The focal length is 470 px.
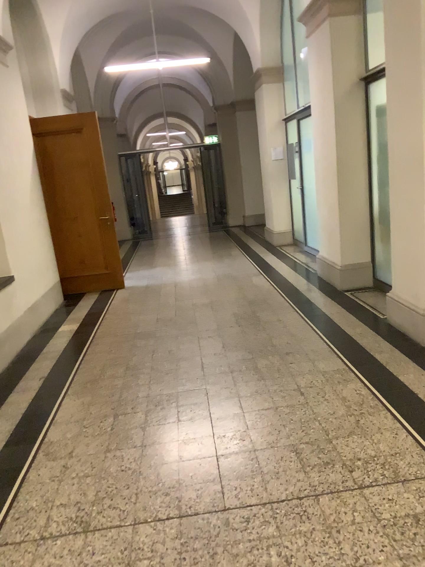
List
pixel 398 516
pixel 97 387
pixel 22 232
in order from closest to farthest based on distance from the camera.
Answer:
pixel 398 516, pixel 97 387, pixel 22 232

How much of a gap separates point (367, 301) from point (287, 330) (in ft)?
3.14

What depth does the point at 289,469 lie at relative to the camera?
89.5 inches

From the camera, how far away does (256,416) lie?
2789 mm

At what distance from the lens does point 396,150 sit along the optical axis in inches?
141

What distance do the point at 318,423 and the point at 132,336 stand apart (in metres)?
2.28

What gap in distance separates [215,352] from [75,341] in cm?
145

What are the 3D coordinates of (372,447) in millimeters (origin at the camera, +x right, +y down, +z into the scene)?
(799, 835, 2375)

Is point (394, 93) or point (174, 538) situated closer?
point (174, 538)

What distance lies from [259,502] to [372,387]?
1.23 meters

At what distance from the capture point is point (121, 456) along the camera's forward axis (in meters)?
2.54

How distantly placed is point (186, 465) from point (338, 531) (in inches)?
32.8

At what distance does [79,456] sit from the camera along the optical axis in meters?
2.58

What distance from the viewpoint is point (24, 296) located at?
4680mm

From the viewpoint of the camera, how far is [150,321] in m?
4.87

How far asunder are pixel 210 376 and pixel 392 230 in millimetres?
1872

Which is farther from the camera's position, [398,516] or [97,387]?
[97,387]

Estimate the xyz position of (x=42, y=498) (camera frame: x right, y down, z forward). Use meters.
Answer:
(-0.83, 1.05, 2.28)

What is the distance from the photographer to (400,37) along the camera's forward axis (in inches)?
130

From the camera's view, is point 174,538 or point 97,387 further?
point 97,387

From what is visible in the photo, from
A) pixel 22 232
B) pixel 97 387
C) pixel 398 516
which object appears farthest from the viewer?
pixel 22 232

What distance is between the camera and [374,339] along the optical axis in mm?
3758

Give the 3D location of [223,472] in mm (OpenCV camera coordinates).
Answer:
(50, 935, 2320)
